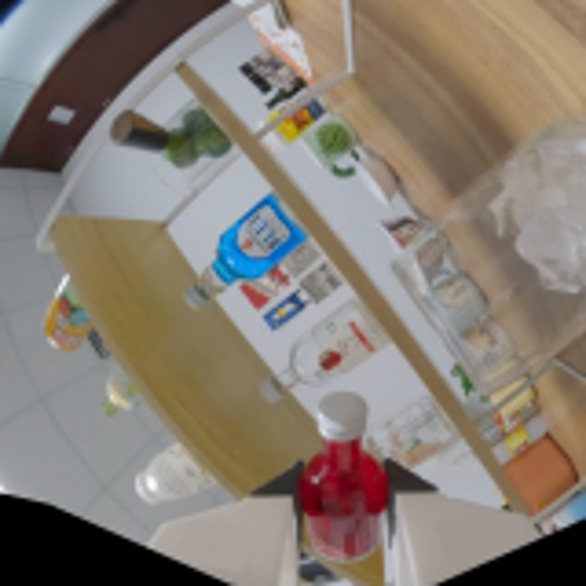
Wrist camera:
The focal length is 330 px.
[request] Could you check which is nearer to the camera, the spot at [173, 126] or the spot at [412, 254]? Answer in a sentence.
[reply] Between the spot at [412, 254] and the spot at [173, 126], the nearer to the camera turns out to be the spot at [412, 254].
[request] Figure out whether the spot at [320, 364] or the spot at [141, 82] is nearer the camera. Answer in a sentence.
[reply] Comparing how far the spot at [141, 82] and the spot at [320, 364] are from the camera, the nearer is the spot at [320, 364].
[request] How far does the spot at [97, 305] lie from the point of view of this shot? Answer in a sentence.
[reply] In camera coordinates, the spot at [97, 305] has a depth of 216 millimeters.
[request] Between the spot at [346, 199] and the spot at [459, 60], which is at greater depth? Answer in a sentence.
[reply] Between the spot at [346, 199] and the spot at [459, 60], the object deeper in the scene is the spot at [346, 199].
